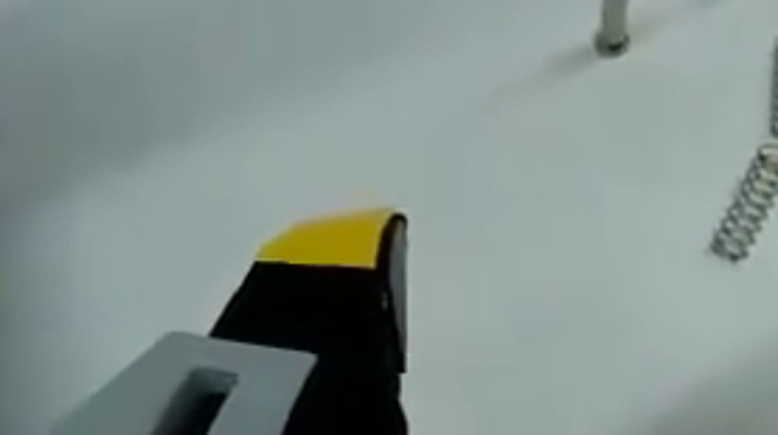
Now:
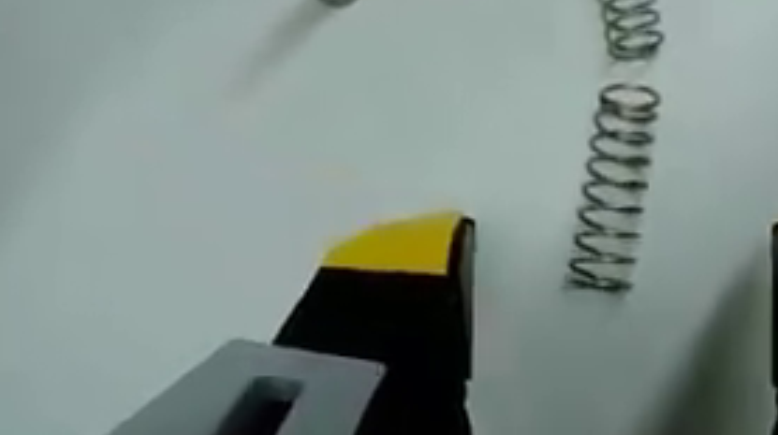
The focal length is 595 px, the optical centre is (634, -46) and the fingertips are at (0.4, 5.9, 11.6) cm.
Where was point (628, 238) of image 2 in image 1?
[750, 234]
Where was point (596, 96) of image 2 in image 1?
[754, 153]
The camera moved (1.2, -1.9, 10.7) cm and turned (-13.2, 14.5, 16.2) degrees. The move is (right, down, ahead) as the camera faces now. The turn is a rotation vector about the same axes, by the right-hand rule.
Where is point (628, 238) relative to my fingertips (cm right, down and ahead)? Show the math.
In image 1: (750, 234)
Lens distortion: noticeable, but triangulation still works here
With the camera's turn undone = (750, 234) rotated by (13.2, -14.5, -16.2) degrees = (644, 58)
Parallax in y = 58 - 238 = -180 px
Pixels from centre = 58 - (-46) = 104 px
Depth = (focal length * move down - pixels from centre * move ahead) / parallax = (595 * (-1.9) - 104 * 10.7) / (-180) = (-1130.5 - 1112.8) / (-180) = -2243.3 / (-180) = 12.5 cm
Right of the camera ≈ -0.1 cm
Down from the camera ≈ 6.6 cm
Offset = (right, down, depth) - fingertips = (-0.1, 6.6, 12.5) - (0.4, 5.9, 11.6) = (-0.5, 0.7, 0.9) cm
Is that point where the fingertips would close? maybe
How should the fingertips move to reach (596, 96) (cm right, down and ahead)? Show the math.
In image 1: (754, 153)
Lens distortion: too large to triangulate
Estimated depth ≈ 15.4 cm
Right of the camera = (x - centre x) * depth / focal length = (596 - 634) * 15.4 / 595 = -1.0 cm
Down from the camera = (y - centre y) * depth / focal length = (96 - (-46)) * 15.4 / 595 = 3.7 cm
Offset = (right, down, depth) - fingertips = (-1.0, 3.7, 15.4) - (0.4, 5.9, 11.6) = (-1.4, -2.2, 3.8) cm
Is that point where the fingertips would close? no
